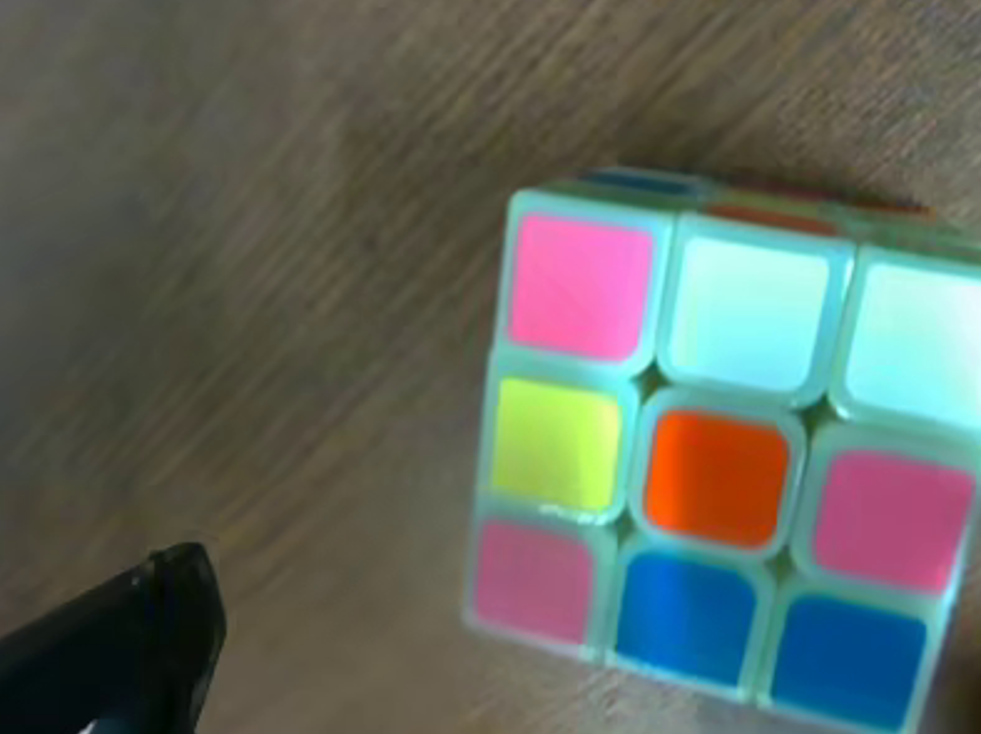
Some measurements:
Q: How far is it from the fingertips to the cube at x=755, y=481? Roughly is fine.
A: roughly 0.02 metres
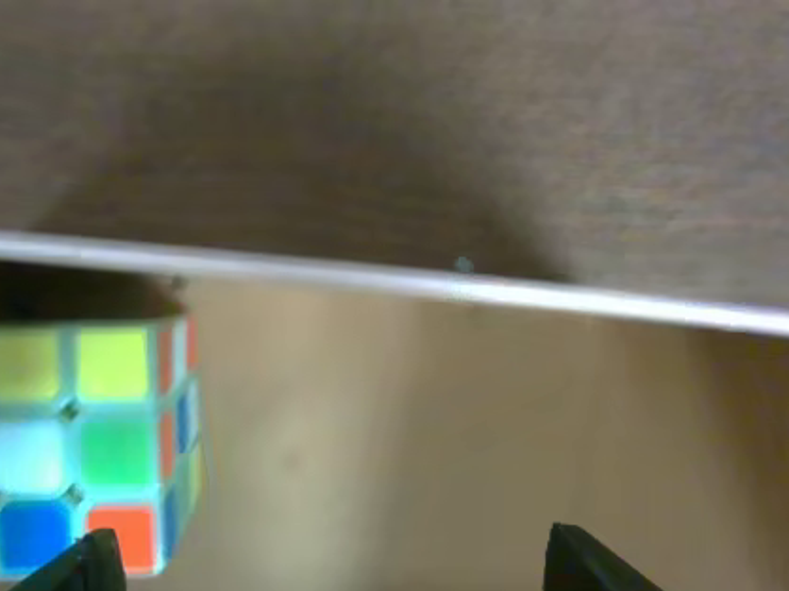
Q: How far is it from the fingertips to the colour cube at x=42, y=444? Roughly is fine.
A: roughly 0.09 metres
